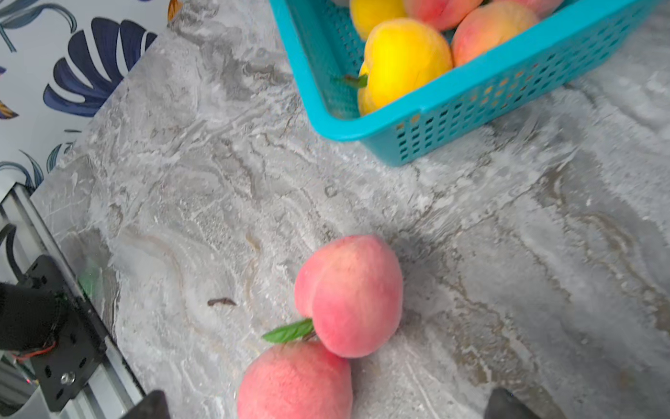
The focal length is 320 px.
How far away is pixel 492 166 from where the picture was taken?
0.265 meters

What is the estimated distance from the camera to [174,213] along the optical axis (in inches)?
14.82

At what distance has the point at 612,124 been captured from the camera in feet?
0.806

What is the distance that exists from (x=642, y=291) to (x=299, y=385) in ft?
0.719

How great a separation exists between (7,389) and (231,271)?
11.83 inches

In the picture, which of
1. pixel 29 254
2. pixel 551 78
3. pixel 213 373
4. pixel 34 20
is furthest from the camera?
pixel 34 20

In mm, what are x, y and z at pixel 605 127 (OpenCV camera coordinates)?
(203, -56, 246)

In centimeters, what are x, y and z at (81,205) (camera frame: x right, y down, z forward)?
(-36.1, -0.5, 45.2)

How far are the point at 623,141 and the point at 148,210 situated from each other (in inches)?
18.51

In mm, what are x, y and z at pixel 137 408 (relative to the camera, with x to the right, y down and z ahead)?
(-51, 48, 79)

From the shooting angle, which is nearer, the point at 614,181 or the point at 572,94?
the point at 614,181

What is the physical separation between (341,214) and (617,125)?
219mm

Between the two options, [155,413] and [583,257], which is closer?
[155,413]

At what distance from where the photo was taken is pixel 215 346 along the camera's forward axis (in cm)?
28.9

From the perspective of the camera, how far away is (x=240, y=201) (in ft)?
1.136

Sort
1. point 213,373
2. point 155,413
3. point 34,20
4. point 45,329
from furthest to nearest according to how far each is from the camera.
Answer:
point 34,20 → point 45,329 → point 213,373 → point 155,413

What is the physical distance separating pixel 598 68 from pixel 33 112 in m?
0.749

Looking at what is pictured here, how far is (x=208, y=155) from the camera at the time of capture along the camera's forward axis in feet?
1.293

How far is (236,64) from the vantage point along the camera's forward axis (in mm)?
447

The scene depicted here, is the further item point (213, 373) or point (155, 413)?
point (213, 373)

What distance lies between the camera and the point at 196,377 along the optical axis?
0.283 m

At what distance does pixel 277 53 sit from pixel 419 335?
360 mm

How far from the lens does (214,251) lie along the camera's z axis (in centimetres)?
33.3
